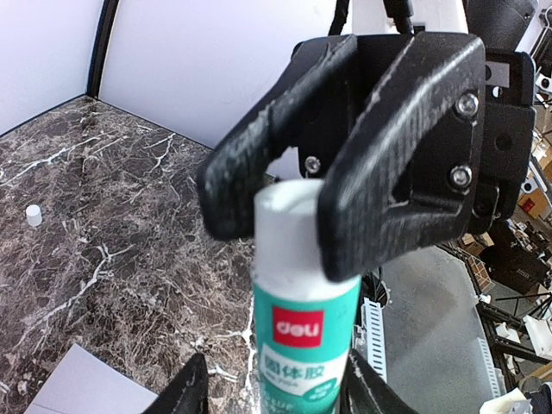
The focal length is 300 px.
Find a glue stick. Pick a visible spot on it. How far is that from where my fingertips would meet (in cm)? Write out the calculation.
Where the fingertips would meet: pixel (275, 365), depth ≈ 9.2 cm
Glue stick: pixel (305, 312), depth ≈ 5.3 cm
Forward = object depth − fingertip depth = 5.3 − 9.2 = -3.9 cm
Right of the fingertips ≈ 0.5 cm
Down from the fingertips ≈ -3.4 cm
Distance = √(forward² + right² + down²) = √((-3.9)² + 0.5² + (-3.4)²) = 5.2 cm
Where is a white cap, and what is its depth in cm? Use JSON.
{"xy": [33, 211], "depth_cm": 33.3}
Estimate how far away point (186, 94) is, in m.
0.70
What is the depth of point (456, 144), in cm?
7.4
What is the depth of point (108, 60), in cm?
67.6
